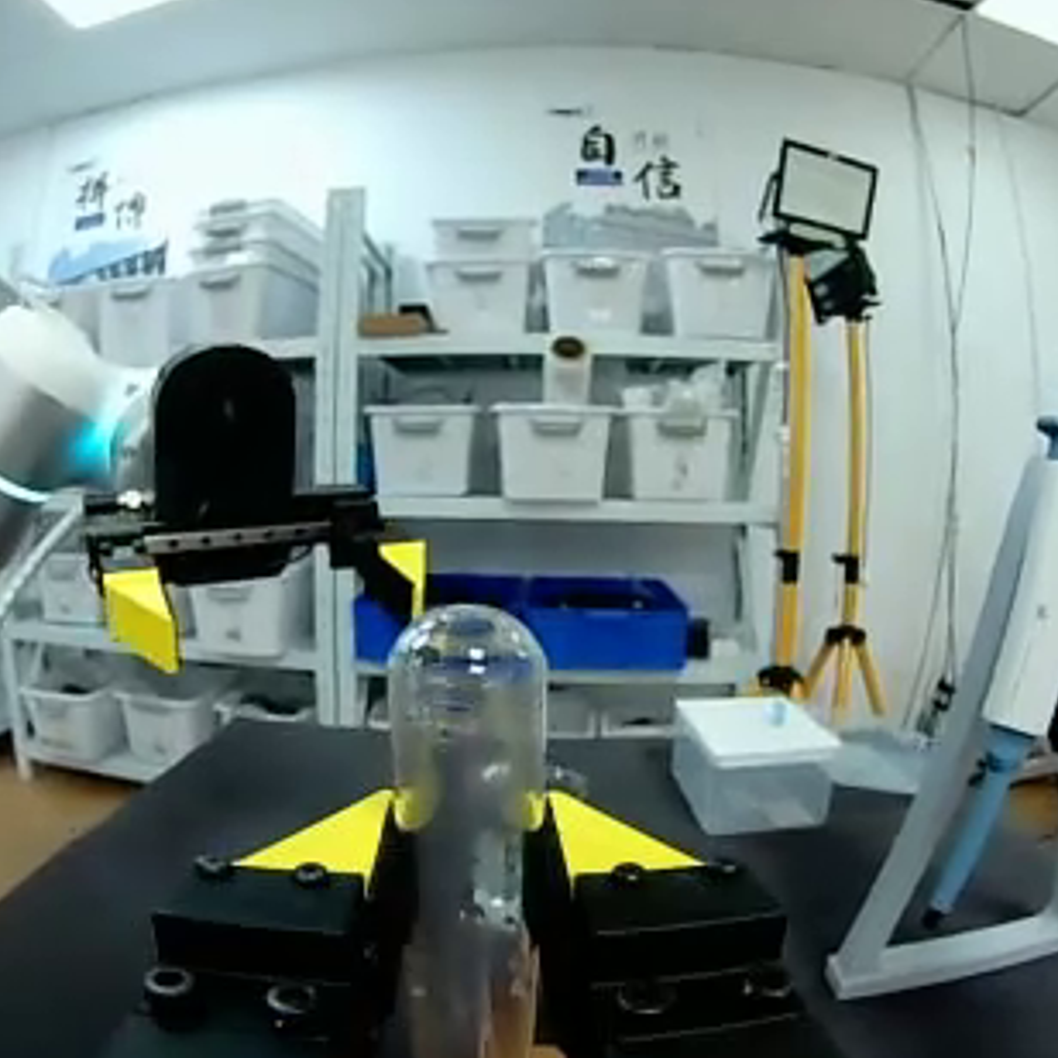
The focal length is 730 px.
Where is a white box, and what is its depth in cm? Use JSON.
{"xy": [554, 448], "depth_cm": 172.3}
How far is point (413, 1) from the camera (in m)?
1.969
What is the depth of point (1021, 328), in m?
2.081
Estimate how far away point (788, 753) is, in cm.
46.5
